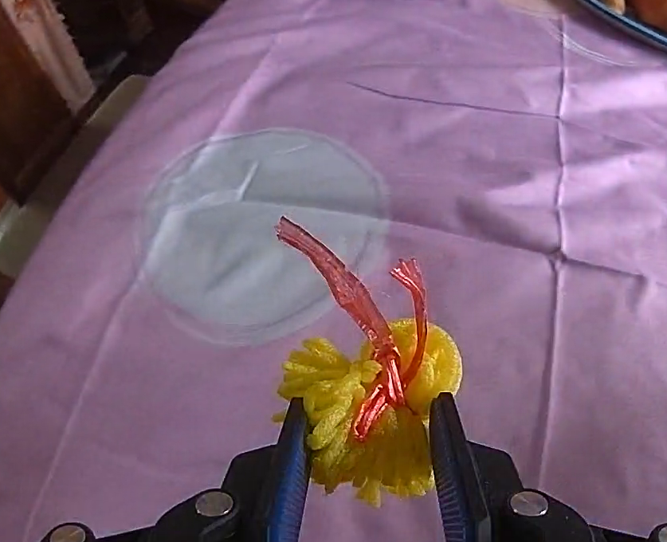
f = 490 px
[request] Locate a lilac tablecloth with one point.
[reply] column 532, row 176
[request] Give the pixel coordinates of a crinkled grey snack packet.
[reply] no crinkled grey snack packet in view
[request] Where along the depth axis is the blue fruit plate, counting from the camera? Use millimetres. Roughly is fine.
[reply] 386 mm
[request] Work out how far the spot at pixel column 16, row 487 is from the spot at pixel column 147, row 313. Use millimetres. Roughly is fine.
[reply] 128 mm
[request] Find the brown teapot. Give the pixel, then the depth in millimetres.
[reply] not in view
